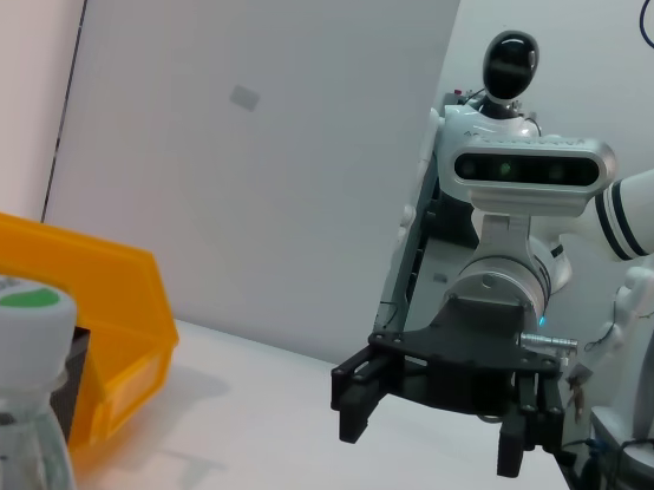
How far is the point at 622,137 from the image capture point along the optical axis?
2.45m

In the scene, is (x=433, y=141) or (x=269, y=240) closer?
(x=269, y=240)

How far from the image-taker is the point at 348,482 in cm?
51.3

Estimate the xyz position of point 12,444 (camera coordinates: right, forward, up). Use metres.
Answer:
(-0.070, 0.160, -0.044)

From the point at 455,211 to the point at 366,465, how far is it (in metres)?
1.81

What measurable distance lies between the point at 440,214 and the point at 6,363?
2.20 metres

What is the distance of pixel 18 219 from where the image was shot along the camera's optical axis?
0.53 m

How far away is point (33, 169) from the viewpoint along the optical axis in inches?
30.55

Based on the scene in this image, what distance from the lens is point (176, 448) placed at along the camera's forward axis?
498mm

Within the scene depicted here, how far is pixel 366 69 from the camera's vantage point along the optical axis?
0.77m

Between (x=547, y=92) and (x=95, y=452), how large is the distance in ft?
7.47

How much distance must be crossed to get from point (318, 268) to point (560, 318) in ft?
6.45

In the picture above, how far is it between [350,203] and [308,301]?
118mm

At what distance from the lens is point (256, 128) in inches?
30.76

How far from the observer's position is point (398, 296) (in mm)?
2470

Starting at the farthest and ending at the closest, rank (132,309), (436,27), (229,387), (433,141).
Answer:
(433,141), (436,27), (229,387), (132,309)

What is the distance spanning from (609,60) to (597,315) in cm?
86.6

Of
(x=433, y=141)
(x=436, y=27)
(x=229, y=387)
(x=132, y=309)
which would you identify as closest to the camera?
(x=132, y=309)

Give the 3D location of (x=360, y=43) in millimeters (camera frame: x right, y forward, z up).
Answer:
(35, 763, 213)

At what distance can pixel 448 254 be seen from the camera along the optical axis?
2404 millimetres

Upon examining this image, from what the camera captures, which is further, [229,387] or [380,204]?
[380,204]

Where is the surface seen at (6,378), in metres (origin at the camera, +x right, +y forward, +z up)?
(-0.069, 0.154, -0.029)

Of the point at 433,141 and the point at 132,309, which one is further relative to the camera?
the point at 433,141
